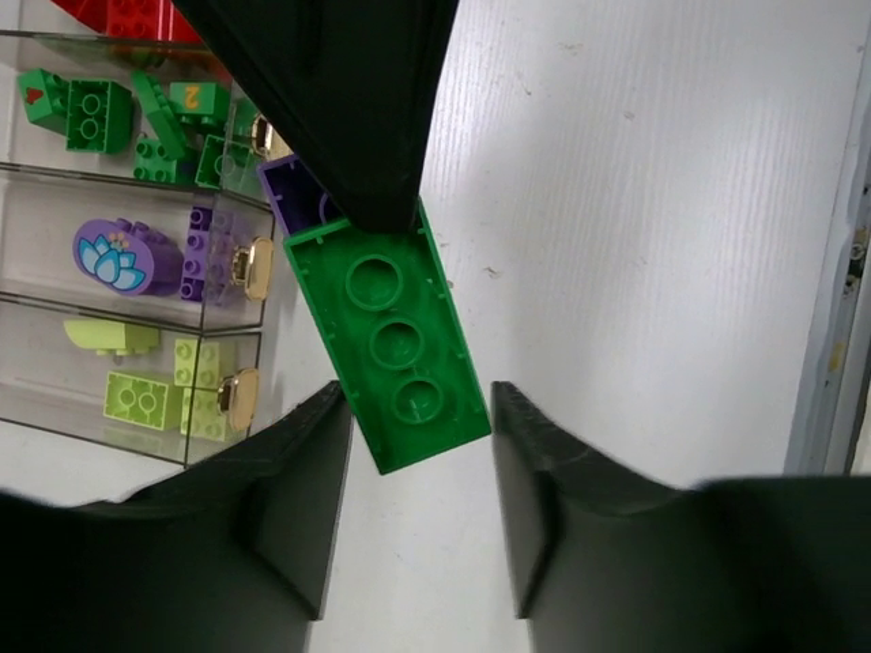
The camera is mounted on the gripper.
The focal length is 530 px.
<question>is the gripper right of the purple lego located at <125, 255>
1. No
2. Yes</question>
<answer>2</answer>
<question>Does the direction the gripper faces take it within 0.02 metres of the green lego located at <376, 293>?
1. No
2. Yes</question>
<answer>1</answer>
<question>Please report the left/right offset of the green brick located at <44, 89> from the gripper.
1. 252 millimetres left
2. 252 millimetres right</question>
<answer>1</answer>
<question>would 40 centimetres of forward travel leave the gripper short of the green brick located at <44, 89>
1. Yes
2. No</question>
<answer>2</answer>
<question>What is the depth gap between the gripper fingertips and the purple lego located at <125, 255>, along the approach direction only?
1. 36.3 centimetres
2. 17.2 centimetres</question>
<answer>2</answer>
